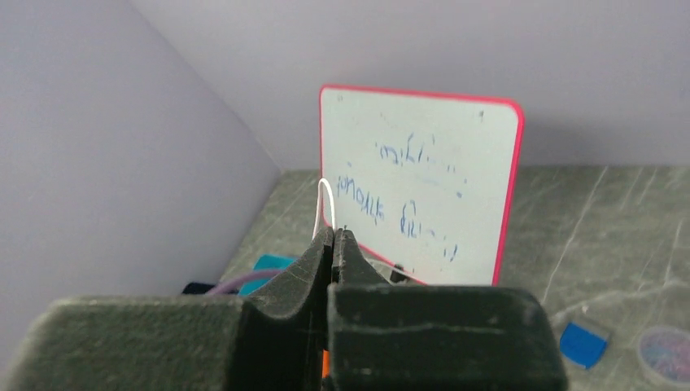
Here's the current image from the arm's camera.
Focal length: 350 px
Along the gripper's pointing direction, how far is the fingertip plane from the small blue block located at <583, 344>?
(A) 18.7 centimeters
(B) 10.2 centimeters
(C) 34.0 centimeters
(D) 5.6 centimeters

D

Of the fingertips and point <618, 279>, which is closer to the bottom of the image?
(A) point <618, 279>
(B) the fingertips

A

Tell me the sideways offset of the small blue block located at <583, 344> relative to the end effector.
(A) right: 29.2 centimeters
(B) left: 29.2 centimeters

A

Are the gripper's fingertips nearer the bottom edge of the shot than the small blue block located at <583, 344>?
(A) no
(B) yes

A

